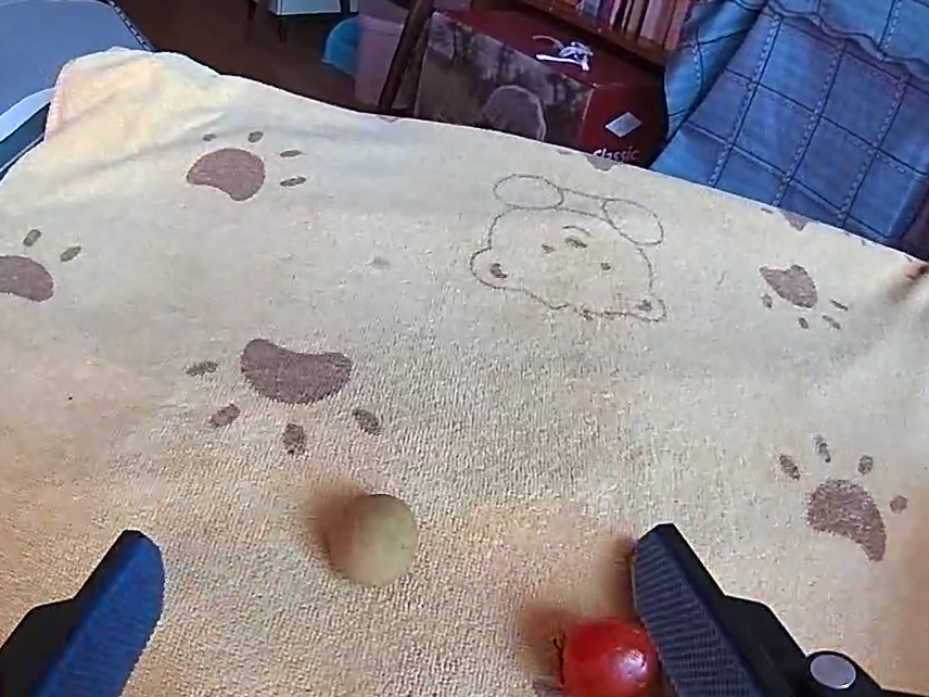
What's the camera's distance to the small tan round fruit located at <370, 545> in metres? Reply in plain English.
It's roughly 0.197 m from the lens.
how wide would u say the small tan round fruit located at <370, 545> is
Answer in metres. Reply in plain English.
It measures about 0.027 m.
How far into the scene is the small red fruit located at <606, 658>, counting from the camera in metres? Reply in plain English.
0.172 m, roughly.
